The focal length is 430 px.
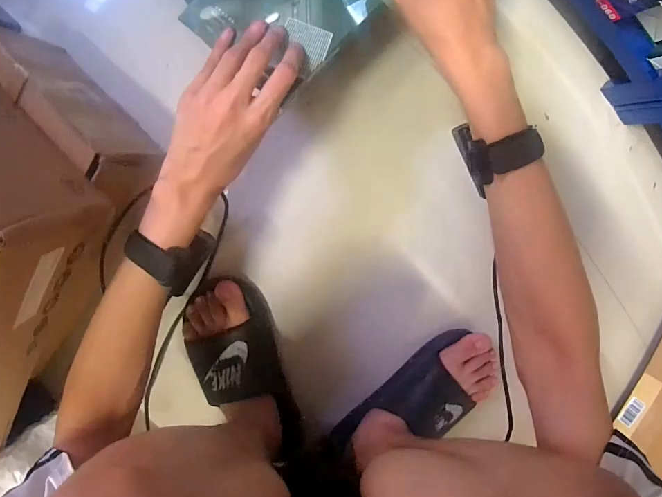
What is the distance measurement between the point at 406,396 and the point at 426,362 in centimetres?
5.4

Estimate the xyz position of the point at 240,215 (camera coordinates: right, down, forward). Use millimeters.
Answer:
(-114, -41, 530)

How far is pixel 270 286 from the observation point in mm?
544

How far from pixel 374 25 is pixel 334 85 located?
94 mm

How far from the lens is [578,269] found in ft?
0.96

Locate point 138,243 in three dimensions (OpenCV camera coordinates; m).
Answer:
(-0.170, -0.003, 0.349)

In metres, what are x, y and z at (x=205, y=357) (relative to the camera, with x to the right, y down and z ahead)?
(-0.160, 0.140, 0.517)

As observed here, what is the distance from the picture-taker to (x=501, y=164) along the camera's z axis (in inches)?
11.71

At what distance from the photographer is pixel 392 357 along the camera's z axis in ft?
1.86

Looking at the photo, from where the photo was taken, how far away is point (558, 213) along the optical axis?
298 millimetres

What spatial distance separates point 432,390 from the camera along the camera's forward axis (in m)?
0.54

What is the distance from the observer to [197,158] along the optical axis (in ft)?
1.11

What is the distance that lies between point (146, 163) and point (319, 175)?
0.21 m

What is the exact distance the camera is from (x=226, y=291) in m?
0.51

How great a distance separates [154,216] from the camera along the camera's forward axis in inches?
13.69

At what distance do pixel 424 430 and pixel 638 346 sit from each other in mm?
408

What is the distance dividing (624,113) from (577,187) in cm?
13.2
